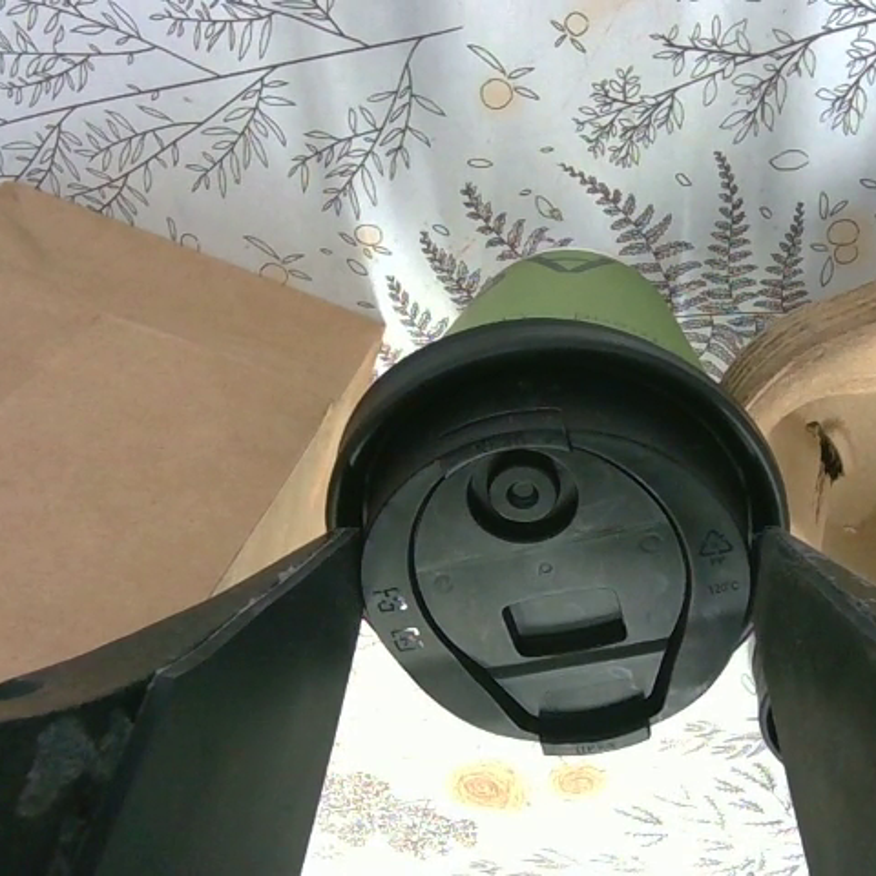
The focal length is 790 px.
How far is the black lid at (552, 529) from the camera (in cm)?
14.0
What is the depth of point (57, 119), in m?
0.23
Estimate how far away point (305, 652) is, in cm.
11.4
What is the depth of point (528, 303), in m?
0.17
